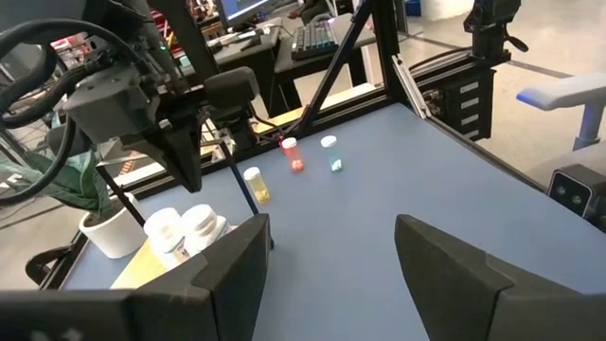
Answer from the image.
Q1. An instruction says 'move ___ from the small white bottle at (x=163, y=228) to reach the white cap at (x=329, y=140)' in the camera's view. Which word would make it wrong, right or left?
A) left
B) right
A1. A

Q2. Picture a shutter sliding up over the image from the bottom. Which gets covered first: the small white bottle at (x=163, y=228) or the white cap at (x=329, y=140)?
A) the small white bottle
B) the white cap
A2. A

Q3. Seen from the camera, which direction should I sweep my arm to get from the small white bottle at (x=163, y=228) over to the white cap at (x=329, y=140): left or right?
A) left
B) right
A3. B

